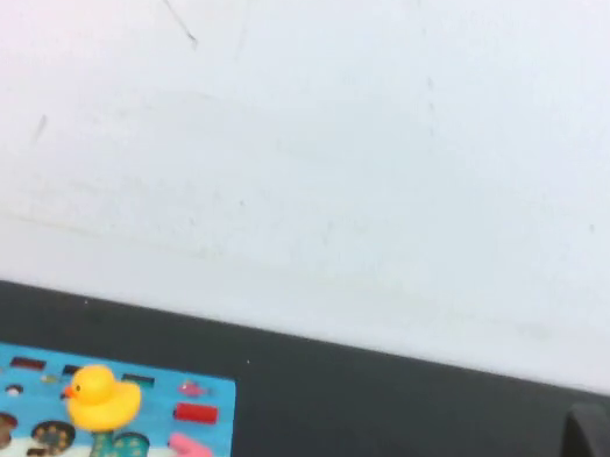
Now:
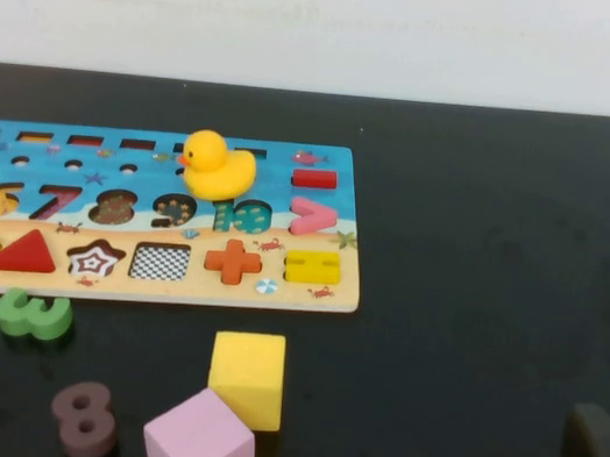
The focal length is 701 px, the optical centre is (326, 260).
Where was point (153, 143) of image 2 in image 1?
[43, 363]
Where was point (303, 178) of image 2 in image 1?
[185, 412]
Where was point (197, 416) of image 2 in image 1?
out of view
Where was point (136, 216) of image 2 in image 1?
[13, 443]
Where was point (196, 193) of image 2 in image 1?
[76, 422]
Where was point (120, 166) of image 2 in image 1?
[6, 387]
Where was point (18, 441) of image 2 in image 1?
out of view
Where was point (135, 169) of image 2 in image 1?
[21, 390]
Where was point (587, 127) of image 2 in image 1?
[448, 377]
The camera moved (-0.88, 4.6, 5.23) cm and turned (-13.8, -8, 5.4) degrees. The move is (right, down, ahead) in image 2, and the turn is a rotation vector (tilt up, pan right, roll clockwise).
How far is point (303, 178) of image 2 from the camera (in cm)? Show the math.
In image 1: (185, 412)
Lens distortion: small
Corrected for the turn = (185, 412) rotated by (13.8, 8, -5.4) degrees = (294, 247)
Shift in y = 247 − 178 = 69 px
Pixels from centre = 247 − 260 = -13 px
Depth = (focal length × move down − pixels from centre × move ahead) ÷ shift = (701 × 4.6 − (-13) × 5.23) ÷ 69 = (3224.6 − (-67.99)) ÷ 69 = 3292.59 ÷ 69 = 47.7 cm
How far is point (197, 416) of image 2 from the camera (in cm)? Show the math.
In image 1: out of view, so can't triangulate
Depth by eye ≈ 29.5 cm
